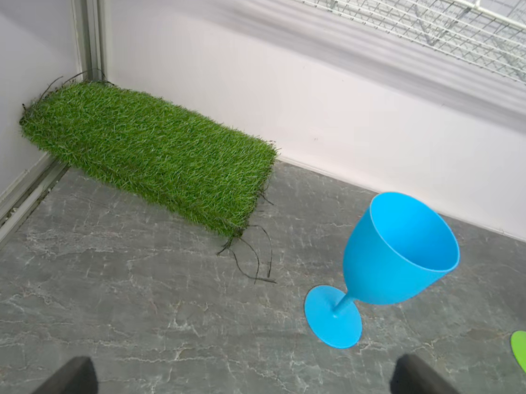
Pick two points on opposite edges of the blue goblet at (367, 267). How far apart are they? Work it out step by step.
Real size: about 18.5 cm
Endpoints: (305, 315), (438, 214)
Size in the image = sqrt((438 - 305)^2 + (315 - 214)^2) = 167 px
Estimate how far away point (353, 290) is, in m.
0.313
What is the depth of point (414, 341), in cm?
40.1
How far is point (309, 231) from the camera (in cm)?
48.0
